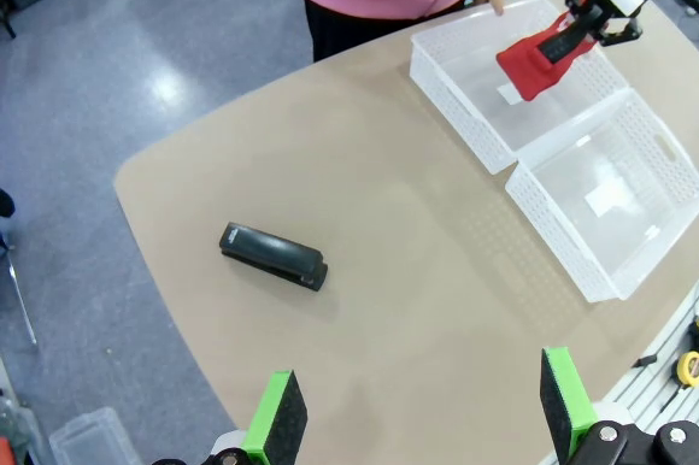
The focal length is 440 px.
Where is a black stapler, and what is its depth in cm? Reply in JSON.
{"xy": [295, 263], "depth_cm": 43.3}
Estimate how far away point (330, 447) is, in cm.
43.1
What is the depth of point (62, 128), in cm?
143.1
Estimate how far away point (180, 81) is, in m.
1.575
